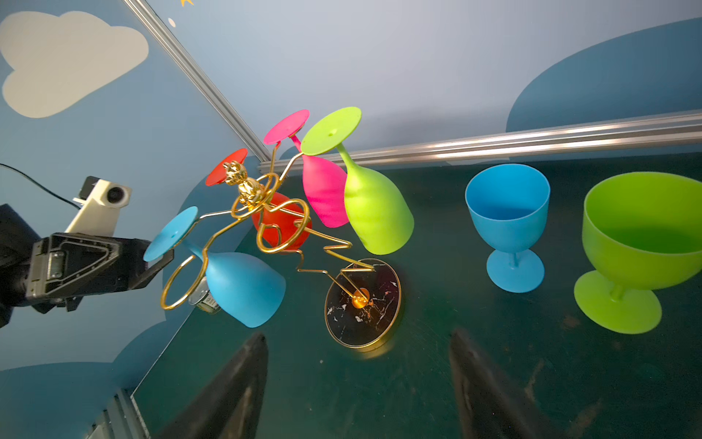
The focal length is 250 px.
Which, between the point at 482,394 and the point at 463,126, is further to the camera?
the point at 463,126

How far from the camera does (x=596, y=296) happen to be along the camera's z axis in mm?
314

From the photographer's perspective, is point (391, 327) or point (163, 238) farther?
point (391, 327)

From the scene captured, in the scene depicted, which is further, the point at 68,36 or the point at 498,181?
the point at 68,36

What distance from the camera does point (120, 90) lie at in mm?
635

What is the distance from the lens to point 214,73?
2.402ft

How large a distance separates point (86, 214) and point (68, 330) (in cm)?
51.8

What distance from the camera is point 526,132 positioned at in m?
0.43

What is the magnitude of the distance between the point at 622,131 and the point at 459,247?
0.912ft

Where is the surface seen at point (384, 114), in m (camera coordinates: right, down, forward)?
(0.072, -0.190, 0.577)

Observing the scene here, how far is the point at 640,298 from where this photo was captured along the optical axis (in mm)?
294

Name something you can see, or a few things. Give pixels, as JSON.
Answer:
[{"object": "wine glass rack", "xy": [363, 300]}]

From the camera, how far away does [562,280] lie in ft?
1.13

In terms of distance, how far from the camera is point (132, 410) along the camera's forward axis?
0.58 metres

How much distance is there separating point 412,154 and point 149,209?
72.8cm

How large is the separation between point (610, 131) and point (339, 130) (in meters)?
0.41

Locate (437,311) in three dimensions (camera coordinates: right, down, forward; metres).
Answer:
(0.136, 0.166, 0.396)

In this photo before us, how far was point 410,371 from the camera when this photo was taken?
36.1 centimetres
